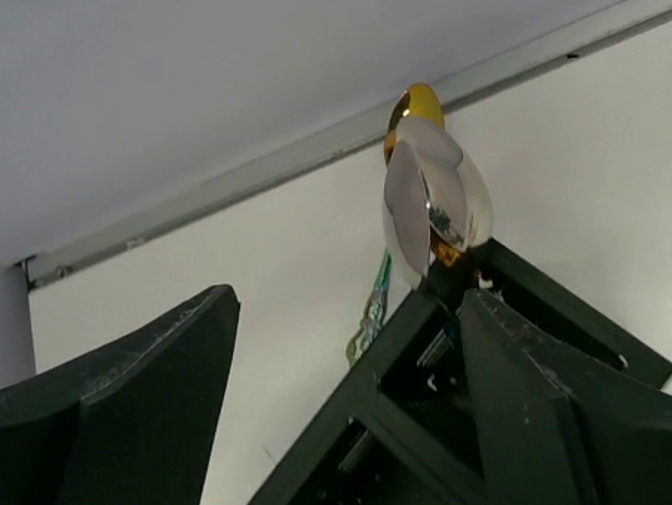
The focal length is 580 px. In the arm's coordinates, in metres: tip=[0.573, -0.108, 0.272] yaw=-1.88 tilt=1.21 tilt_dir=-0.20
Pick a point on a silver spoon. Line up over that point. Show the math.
Silver spoon: pixel (435, 202)
Going straight down, the gripper lands at: (441, 356)
Gap right in the picture ≈ 0.012 m
Gap up in the picture ≈ 0.050 m
Picture right, in the arm's axes = (cos(yaw), sin(yaw)) = (cos(-1.88), sin(-1.88)) = (-0.304, -0.953)
Picture up, in the arm's axes = (-sin(yaw), cos(yaw)) = (0.953, -0.304)
Move = gap right × picture right + gap up × picture up = 0.012 × (-0.304, -0.953) + 0.050 × (0.953, -0.304) = (0.044, -0.027) m
Target = tip + move = (0.573, -0.108) + (0.044, -0.027) = (0.617, -0.135) m
Length of the move = √(0.044² + (-0.027)²) = 0.052 m
Lined up before moving (within 0.02 m)? 0.052 ≥ 0.02, so no
